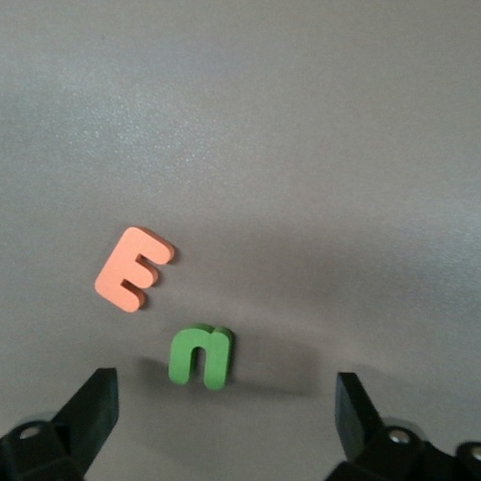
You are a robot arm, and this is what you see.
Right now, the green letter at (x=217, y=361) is 0.7 inches from the gripper tips.
